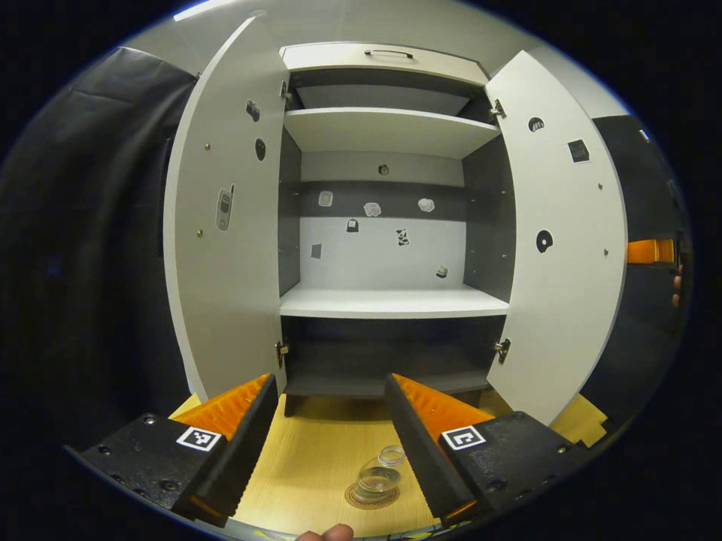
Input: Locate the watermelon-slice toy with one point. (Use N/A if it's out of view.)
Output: N/A
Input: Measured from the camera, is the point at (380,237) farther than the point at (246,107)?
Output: Yes.
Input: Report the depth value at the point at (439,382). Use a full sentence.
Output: The point at (439,382) lies at roughly 0.442 meters from the camera.
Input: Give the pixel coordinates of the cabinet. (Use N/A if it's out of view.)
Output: (392,300)
